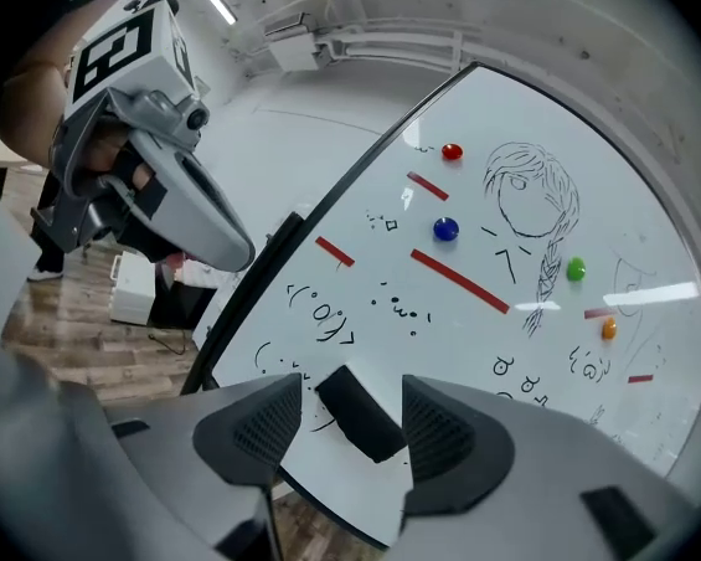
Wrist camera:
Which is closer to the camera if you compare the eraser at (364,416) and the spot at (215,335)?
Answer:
the eraser at (364,416)
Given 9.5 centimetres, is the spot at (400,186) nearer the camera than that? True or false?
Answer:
false
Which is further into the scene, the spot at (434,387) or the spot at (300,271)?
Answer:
the spot at (300,271)
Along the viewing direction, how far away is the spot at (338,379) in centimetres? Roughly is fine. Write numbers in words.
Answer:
eighteen centimetres
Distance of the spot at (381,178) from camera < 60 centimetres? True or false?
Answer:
true
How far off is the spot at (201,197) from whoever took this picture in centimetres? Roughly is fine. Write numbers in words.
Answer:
eight centimetres
